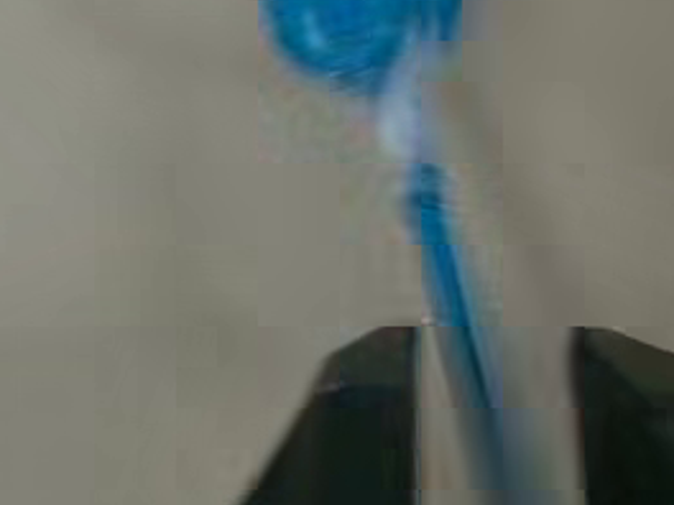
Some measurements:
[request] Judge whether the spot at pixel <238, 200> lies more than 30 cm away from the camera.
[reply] No.
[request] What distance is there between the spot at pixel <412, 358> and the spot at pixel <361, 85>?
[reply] 6.0 cm.
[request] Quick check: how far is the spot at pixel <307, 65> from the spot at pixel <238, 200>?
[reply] 2.1 cm.
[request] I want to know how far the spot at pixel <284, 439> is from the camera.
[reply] 7.7 cm.
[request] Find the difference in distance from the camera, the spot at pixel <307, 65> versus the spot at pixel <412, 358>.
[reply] 4.7 cm.
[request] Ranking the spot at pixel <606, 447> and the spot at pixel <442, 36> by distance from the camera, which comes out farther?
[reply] The spot at pixel <442, 36>.
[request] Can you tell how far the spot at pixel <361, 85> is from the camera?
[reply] 13.8 cm.
